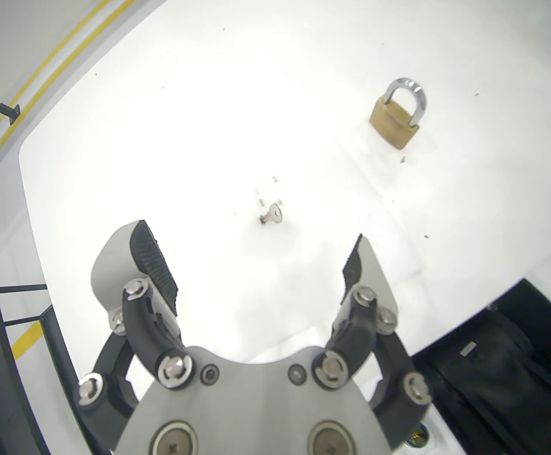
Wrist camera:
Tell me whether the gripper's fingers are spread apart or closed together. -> The gripper's fingers are spread apart.
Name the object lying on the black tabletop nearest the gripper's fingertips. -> The tabletop is actually white, and the object nearest the fingertips looks like a small key.
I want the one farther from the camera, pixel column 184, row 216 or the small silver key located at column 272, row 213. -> Pixel column 184, row 216
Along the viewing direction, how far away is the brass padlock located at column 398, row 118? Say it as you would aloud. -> One hundred seventy-three millimetres
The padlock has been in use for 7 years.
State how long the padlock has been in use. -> 7 years
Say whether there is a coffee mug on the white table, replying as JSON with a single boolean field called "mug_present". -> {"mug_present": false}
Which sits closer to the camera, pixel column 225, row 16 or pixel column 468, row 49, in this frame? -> Pixel column 468, row 49
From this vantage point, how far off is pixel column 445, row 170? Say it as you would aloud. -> One hundred eighty-five millimetres
